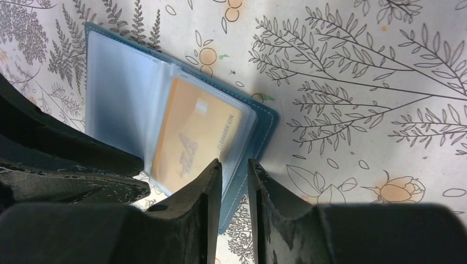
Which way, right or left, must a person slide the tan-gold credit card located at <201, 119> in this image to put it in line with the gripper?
right

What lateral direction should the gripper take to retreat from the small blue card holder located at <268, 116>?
left

